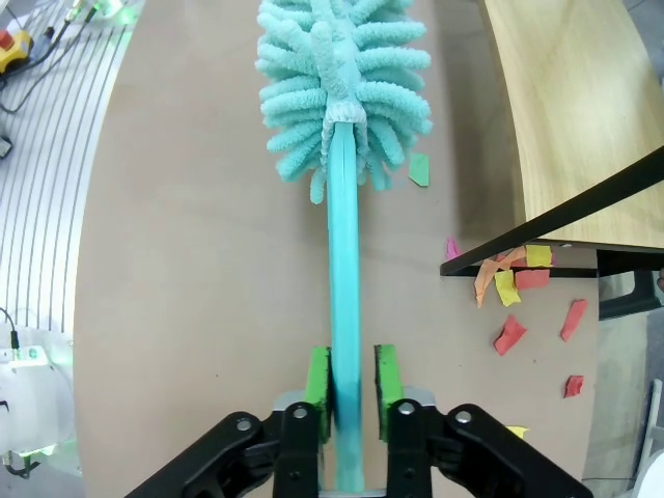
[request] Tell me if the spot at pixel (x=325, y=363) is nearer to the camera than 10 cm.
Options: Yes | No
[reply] No
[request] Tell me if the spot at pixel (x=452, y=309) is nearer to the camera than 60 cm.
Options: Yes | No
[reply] Yes
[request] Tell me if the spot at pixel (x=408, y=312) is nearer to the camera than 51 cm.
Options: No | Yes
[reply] Yes
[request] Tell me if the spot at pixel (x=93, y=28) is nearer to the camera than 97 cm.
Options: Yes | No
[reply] Yes
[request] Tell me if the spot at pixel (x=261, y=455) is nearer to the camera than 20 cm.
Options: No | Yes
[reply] Yes
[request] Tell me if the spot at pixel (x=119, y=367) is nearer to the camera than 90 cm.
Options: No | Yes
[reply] Yes
